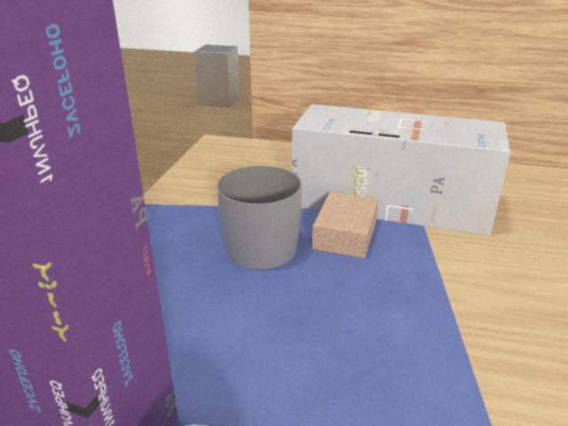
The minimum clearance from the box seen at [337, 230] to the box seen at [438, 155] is 0.5cm.
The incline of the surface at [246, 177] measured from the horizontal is 89°.
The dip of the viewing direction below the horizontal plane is 30°.
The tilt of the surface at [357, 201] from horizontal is 0°.
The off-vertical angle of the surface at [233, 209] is 1°.
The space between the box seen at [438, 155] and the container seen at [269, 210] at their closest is 4.6cm.
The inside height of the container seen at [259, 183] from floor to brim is 6.2cm.
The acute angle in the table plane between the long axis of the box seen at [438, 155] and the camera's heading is 73°.
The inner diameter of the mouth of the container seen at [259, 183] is 7.1cm.
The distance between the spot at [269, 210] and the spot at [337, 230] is 7.3cm.
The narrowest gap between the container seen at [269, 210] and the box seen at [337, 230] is 1.2cm.
